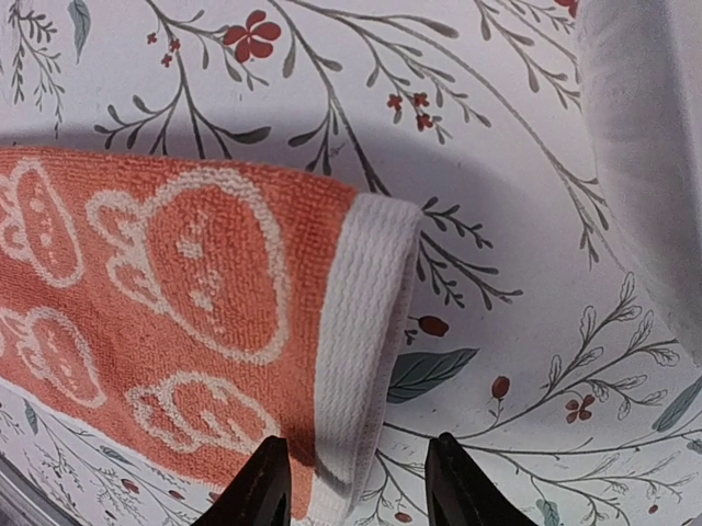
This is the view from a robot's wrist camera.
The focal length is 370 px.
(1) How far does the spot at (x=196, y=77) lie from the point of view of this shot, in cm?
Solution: Roughly 9.1 cm.
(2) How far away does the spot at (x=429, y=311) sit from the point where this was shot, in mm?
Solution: Roughly 100 mm.
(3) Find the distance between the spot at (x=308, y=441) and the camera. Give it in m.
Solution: Roughly 0.097 m.
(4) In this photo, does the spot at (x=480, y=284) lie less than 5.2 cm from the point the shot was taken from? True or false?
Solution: False.
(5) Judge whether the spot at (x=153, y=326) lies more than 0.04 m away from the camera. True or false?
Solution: True.
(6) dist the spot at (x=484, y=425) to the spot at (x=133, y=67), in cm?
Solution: Roughly 16.0 cm.
